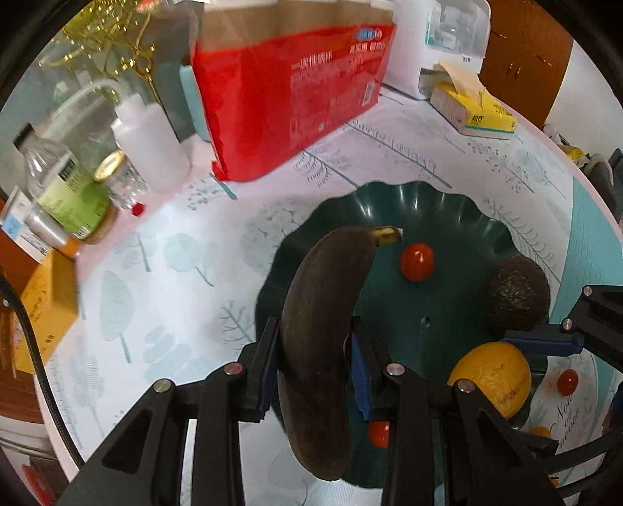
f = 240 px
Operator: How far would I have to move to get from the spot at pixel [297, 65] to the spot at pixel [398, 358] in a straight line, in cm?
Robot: 24.1
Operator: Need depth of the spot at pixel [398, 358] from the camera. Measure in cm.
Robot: 15.0
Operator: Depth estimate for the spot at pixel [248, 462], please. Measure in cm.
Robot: 12.5
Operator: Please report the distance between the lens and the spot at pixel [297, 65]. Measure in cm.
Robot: 14.8
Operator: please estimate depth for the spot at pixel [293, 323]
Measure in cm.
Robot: 10.4
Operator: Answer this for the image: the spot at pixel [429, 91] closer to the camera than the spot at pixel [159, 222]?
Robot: Nope
